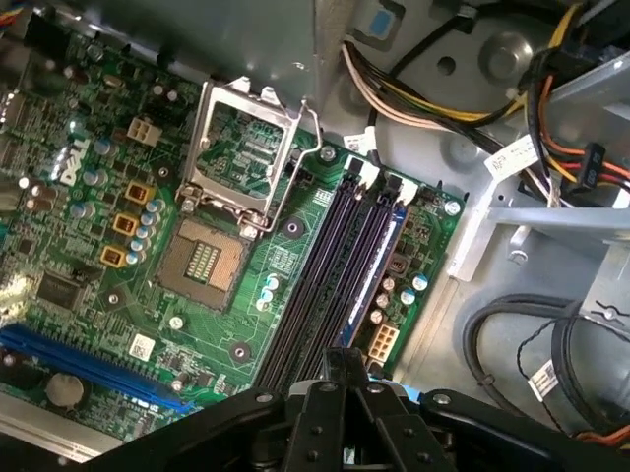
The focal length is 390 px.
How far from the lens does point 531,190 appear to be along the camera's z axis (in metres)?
0.210

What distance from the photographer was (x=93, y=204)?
8.19 inches

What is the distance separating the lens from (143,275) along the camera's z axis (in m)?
0.212

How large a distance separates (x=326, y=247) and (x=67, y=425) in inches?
6.85

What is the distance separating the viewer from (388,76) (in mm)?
195

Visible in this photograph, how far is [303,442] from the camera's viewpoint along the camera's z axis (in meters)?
0.084

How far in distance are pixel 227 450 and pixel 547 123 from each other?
0.191 meters

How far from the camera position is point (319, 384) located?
117mm

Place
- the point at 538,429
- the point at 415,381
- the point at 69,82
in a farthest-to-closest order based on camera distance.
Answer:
1. the point at 415,381
2. the point at 69,82
3. the point at 538,429

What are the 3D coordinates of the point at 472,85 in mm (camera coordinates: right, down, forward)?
(86, -85, 212)

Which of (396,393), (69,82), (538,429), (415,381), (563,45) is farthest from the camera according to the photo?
(415,381)

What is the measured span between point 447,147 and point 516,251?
0.069 meters

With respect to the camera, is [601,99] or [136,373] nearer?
[601,99]

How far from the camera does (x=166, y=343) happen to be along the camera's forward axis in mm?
215

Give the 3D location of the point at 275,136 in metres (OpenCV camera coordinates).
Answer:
(-0.021, -0.055, 0.205)

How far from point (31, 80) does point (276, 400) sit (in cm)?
19.7

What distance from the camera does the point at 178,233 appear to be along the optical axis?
20.7 cm

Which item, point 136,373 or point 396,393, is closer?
point 396,393

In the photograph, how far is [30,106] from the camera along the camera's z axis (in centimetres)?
20.3

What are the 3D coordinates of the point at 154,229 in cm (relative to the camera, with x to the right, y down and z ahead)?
(-8.7, -0.6, 20.9)

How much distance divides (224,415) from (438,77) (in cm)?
19.8

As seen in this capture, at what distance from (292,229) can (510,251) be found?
0.381 feet

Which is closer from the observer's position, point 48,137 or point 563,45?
point 563,45
